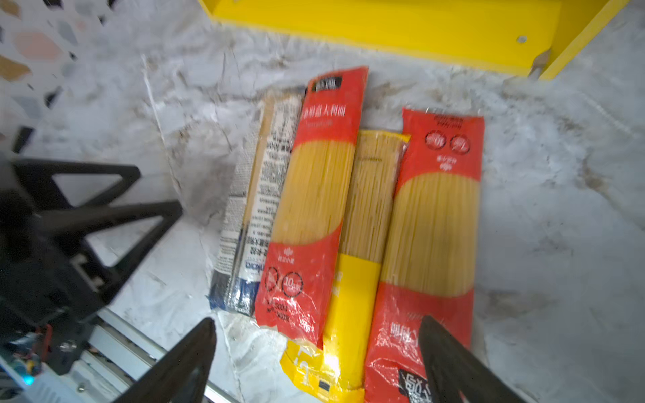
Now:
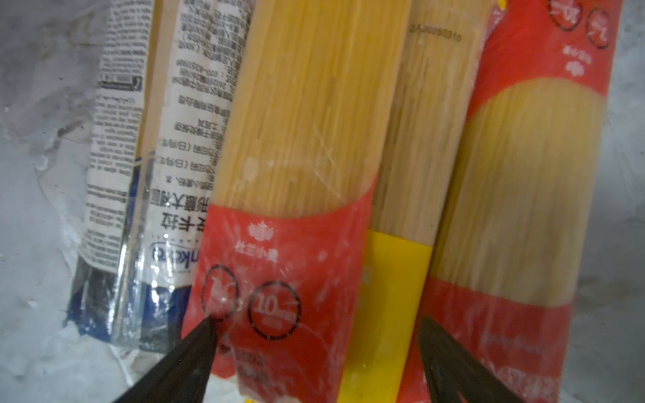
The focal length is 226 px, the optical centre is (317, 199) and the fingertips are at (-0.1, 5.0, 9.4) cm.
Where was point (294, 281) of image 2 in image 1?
[300, 272]
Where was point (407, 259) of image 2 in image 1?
[362, 268]
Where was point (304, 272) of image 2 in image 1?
[304, 268]
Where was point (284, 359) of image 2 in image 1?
[294, 307]
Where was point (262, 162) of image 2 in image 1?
[290, 222]
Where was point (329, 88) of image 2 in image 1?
[318, 190]
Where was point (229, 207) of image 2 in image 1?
[276, 242]
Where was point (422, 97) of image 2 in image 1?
[365, 188]
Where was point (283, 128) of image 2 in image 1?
[299, 208]
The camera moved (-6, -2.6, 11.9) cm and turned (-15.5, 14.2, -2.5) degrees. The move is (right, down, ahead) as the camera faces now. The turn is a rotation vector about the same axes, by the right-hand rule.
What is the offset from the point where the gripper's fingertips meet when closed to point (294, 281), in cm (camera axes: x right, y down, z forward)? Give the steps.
Match in image 1: (300, 272)
Lens distortion: small
With the camera's turn undone = (300, 272) rotated by (15.5, -14.2, 2.5) degrees = (241, 208)
Disparity in y = 208 − 281 = -73 px
Pixels from centre = 208 − 199 = 9 px
Depth = (focal length × move down − pixels from centre × move ahead) / disparity = (226 × (-2.6) − 9 × 11.9) / (-73) = (-587.6 − 107.1) / (-73) = -694.7 / (-73) = 9.5 cm
Right of the camera ≈ -1.0 cm
Down from the camera ≈ 3.2 cm
From the fingertips = (right, down, depth) − fingertips = (-1.0, 3.2, 9.5) − (-0.1, 5.0, 9.4) = (-0.9, -1.8, 0.1) cm
Would closing now pinch that exact spot? maybe
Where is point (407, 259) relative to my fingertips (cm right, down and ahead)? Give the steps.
Match in image 1: (362, 268)
Lens distortion: small
With the camera's turn undone = (362, 268) rotated by (15.5, -14.2, 2.5) degrees = (303, 205)
Disparity in x = 303 − 407 = -104 px
Pixels from centre = 303 − 317 = -14 px
Depth = (focal length × move right − pixels from centre × move ahead) / disparity = (226 × (-6) − (-14) × 11.9) / (-104) = (-1356 − (-166.6)) / (-104) = -1189.4 / (-104) = 11.4 cm
Right of the camera ≈ 4.5 cm
Down from the camera ≈ 2.8 cm
From the fingertips = (right, down, depth) − fingertips = (4.5, 2.8, 11.4) − (-0.1, 5.0, 9.4) = (4.6, -2.2, 2.0) cm
Would closing now pinch that exact spot? no
